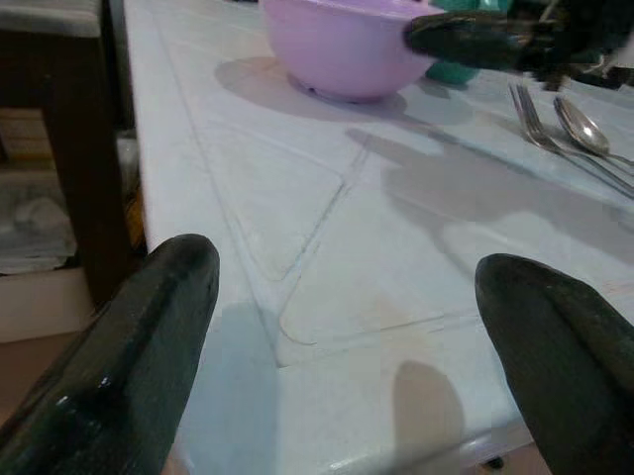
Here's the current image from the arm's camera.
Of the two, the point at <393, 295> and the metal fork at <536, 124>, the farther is the metal fork at <536, 124>.
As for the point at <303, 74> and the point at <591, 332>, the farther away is the point at <303, 74>.
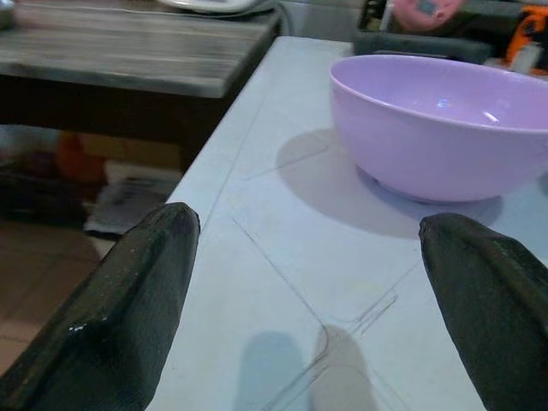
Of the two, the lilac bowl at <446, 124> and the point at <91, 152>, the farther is the point at <91, 152>.
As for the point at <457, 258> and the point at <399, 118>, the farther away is the point at <399, 118>.
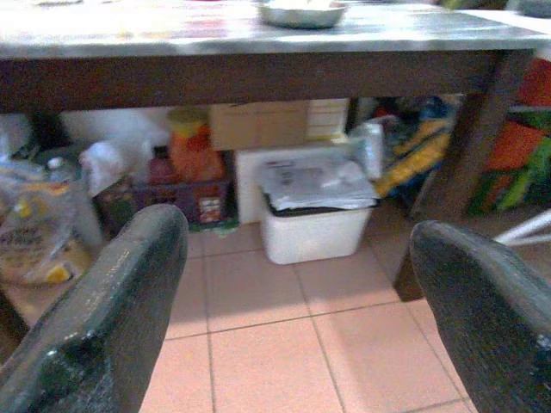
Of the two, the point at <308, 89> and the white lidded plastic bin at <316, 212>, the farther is the white lidded plastic bin at <316, 212>.
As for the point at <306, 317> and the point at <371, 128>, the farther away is the point at <371, 128>.
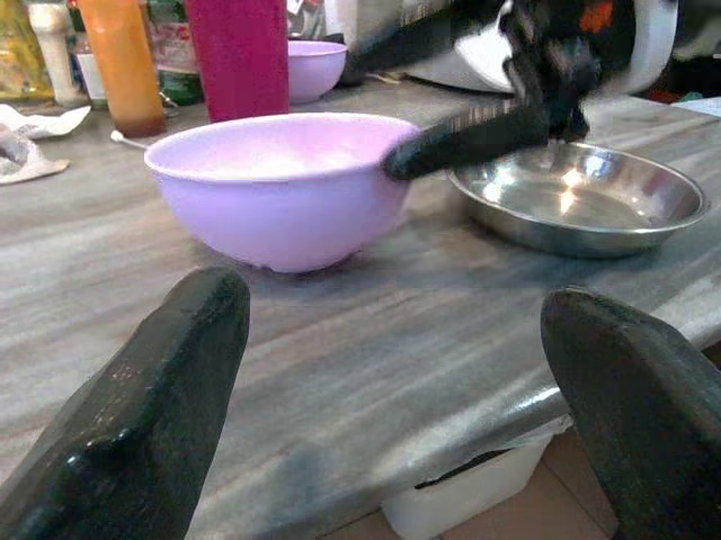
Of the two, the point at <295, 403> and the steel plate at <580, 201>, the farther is the steel plate at <580, 201>.
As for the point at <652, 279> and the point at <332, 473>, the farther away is the point at <652, 279>.
